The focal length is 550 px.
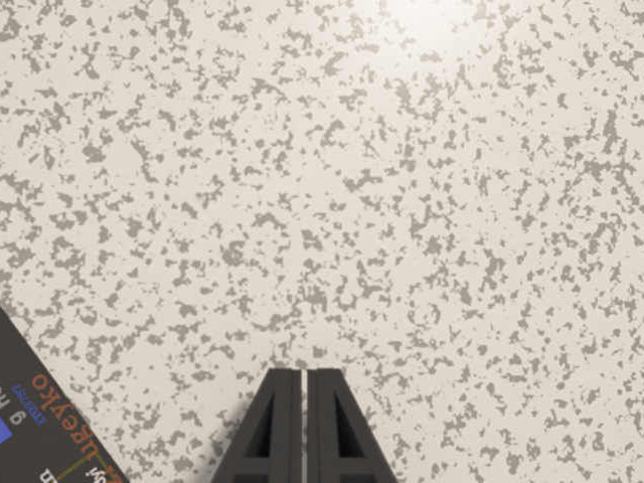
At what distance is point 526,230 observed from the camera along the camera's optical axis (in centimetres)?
12.7

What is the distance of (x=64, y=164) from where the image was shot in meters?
0.115

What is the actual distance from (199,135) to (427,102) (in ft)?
0.169

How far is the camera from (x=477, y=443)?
0.406ft

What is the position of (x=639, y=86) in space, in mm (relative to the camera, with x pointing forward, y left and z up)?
(133, -74, 36)

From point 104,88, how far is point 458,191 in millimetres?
81

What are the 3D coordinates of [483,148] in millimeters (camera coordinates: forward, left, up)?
(127, -37, 21)

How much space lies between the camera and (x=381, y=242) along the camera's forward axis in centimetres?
12.3

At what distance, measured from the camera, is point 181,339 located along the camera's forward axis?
116 millimetres

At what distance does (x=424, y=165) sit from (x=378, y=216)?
1.6 centimetres

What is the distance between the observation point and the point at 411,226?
0.407ft

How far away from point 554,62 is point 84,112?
4.19 inches

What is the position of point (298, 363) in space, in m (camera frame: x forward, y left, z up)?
(0.119, 0.005, -0.026)

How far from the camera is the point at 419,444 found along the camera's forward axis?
12.2cm

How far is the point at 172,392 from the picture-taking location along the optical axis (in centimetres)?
11.6

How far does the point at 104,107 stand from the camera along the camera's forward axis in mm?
116
